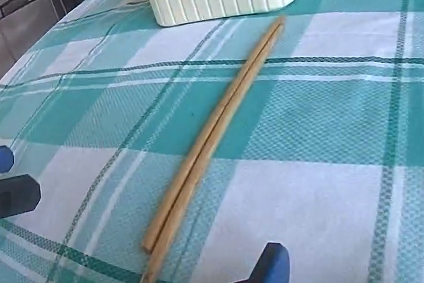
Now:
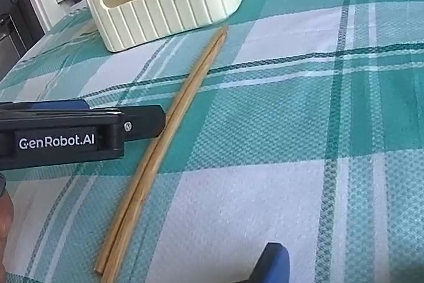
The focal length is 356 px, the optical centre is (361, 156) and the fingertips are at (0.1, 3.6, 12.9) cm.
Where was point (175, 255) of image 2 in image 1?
[229, 242]
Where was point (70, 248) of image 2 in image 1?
[115, 222]
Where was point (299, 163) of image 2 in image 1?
[357, 166]
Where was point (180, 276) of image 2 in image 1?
[234, 263]
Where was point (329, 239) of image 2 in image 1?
[383, 243]
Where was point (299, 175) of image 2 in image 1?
[357, 178]
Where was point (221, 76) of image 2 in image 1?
[279, 67]
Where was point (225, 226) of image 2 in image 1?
[282, 219]
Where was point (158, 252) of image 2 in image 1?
[211, 236]
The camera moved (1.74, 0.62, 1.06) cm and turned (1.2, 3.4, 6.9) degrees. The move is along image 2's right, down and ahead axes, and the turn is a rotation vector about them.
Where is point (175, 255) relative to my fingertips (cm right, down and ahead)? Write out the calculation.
Same point in image 1: (229, 242)
Lens distortion: too large to triangulate
Estimated depth ≈ 13.4 cm
Right of the camera ≈ -8.0 cm
Down from the camera ≈ 4.3 cm
Offset = (right, down, depth) - fingertips = (-8.0, 4.3, 13.4) - (0.1, 3.6, 12.9) = (-8.1, 0.7, 0.5) cm
Between the fingers? no
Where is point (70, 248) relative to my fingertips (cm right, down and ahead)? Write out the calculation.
Same point in image 1: (115, 222)
Lens distortion: too large to triangulate
Estimated depth ≈ 13.5 cm
Right of the camera ≈ -15.3 cm
Down from the camera ≈ 4.8 cm
Offset = (right, down, depth) - fingertips = (-15.3, 4.8, 13.5) - (0.1, 3.6, 12.9) = (-15.4, 1.2, 0.6) cm
Between the fingers? no
